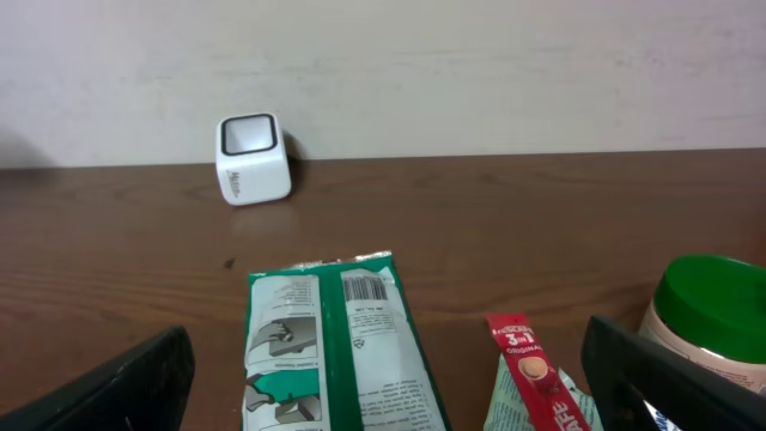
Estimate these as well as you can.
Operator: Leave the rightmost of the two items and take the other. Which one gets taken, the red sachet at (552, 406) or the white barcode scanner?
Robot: the white barcode scanner
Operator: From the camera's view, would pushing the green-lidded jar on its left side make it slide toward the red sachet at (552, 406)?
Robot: no
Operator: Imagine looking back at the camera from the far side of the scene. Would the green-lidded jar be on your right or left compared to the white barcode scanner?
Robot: left
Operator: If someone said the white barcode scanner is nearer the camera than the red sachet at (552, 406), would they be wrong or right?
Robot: wrong
